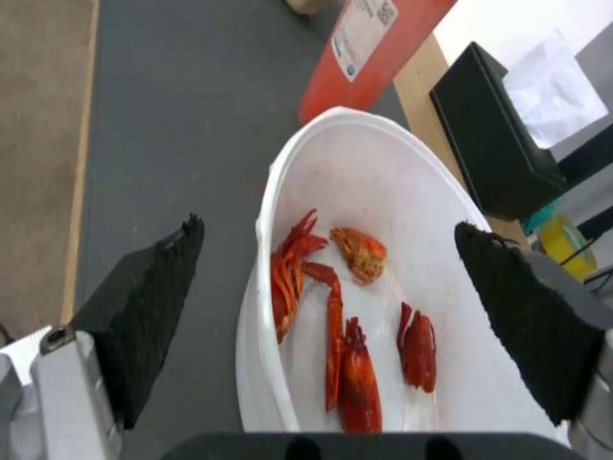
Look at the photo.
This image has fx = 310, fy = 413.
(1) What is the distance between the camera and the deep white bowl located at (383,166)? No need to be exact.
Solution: 0.25 m.
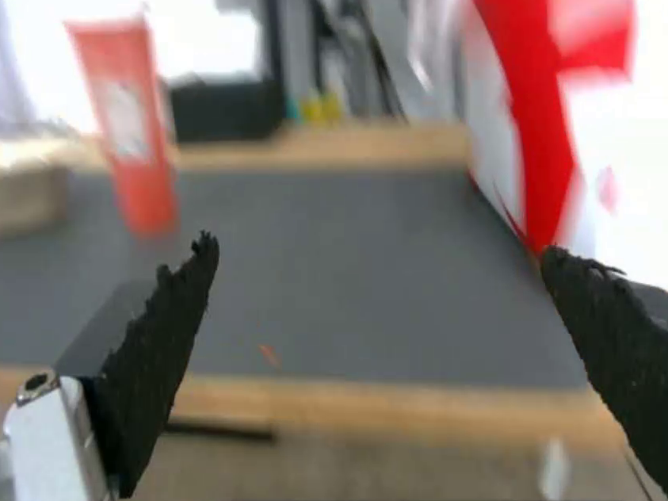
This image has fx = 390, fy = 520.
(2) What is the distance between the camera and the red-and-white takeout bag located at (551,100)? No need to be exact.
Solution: 0.27 m.
